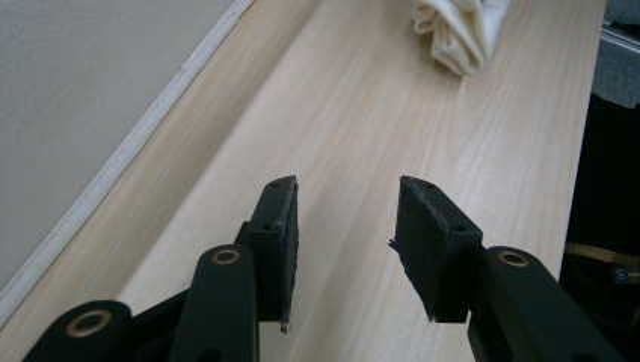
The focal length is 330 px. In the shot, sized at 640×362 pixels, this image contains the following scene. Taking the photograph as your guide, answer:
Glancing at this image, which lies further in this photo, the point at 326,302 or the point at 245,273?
the point at 326,302

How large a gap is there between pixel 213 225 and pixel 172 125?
0.06 m

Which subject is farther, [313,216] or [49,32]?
[313,216]

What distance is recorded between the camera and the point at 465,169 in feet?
0.60

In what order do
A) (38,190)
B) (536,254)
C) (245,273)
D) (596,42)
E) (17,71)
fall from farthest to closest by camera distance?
(596,42), (536,254), (38,190), (17,71), (245,273)

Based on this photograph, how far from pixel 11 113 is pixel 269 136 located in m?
0.10

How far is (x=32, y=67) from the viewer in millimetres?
107

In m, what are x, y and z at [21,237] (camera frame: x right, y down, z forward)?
(-0.122, 0.023, 0.133)

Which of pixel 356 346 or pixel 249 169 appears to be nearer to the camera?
pixel 356 346

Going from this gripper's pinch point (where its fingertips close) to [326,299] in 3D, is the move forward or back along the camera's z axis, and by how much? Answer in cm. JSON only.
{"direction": "forward", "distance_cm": 4.1}

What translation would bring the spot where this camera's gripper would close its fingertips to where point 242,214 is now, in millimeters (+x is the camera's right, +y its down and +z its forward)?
(-49, 9, 52)

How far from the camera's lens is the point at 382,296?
0.16 m

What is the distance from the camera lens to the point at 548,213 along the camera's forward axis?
0.584 ft

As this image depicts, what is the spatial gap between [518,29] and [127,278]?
11.19 inches

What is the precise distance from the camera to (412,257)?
0.09m

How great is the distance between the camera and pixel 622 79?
1069mm

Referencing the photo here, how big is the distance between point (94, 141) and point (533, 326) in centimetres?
17.0

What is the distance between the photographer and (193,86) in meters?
0.19

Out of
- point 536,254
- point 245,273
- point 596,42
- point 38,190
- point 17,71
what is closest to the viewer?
point 245,273

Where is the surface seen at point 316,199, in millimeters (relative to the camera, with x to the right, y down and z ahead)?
(-2, 10, 171)

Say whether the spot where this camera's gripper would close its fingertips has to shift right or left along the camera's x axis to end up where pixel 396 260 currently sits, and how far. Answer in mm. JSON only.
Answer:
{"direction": "right", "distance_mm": 28}

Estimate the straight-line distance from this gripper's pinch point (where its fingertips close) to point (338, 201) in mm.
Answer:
58

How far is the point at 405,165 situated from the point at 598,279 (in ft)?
0.72

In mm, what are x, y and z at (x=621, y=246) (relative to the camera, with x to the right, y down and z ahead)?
(254, 55, 275)

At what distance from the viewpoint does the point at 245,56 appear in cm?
20.1

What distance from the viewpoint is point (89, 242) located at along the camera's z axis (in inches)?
6.10

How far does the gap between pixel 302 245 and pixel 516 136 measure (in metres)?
0.14
